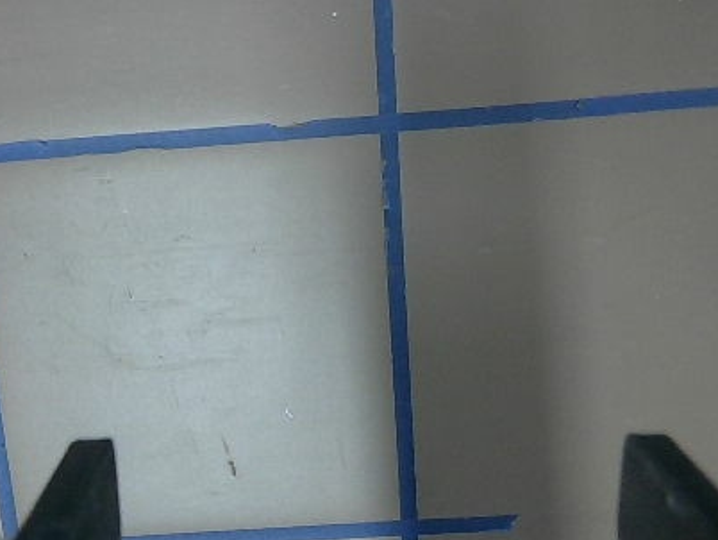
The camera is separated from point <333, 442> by 494 mm.
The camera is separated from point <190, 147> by 456 mm.
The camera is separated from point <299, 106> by 452 mm.
